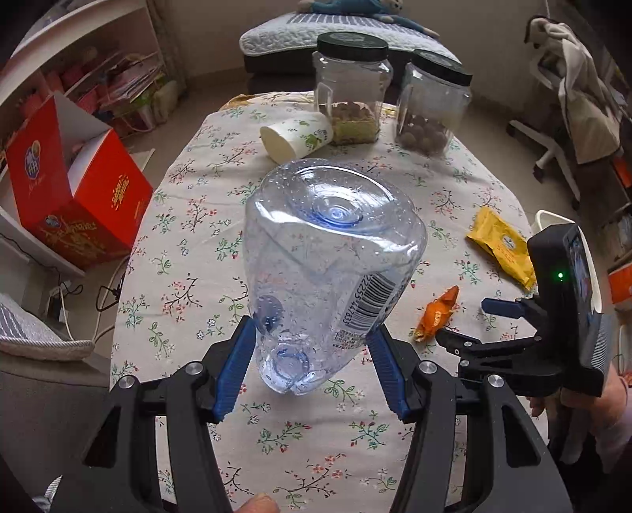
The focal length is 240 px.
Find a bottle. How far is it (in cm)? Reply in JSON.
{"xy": [334, 241], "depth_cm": 7.7}
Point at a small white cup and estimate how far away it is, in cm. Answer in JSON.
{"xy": [290, 139], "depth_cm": 27.1}
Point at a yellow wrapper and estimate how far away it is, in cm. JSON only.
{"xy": [492, 234], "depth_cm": 26.4}
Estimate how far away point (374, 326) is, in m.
0.100
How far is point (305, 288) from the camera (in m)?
0.087
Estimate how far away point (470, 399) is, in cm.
6.1
